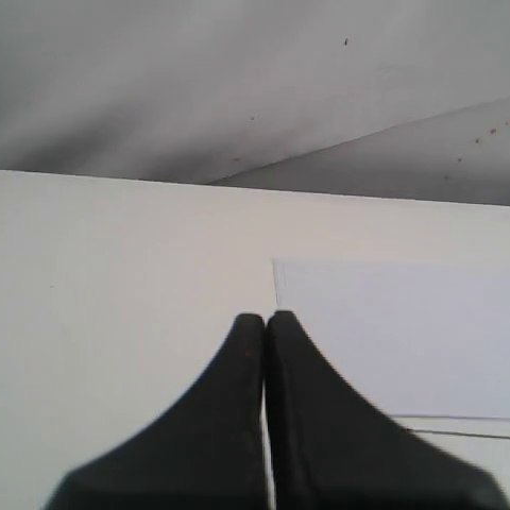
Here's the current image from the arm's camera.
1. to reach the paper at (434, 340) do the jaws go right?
yes
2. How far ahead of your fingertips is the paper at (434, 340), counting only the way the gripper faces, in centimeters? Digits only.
29.2
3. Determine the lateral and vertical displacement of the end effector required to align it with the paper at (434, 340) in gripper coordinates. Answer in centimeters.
right 14.8; down 17.6
